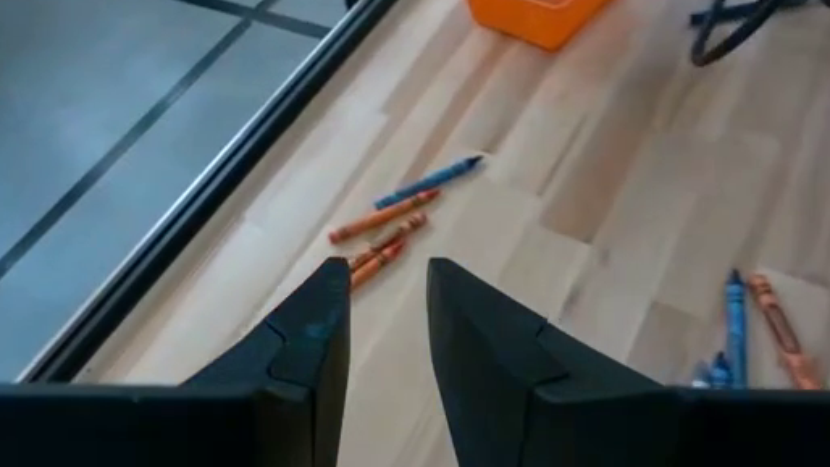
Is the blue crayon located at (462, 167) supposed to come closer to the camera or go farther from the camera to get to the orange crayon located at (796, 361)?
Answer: closer
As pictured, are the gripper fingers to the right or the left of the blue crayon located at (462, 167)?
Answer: left
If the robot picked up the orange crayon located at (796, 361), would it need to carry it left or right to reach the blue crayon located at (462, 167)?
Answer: left
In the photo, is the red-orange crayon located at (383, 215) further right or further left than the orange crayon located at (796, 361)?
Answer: left
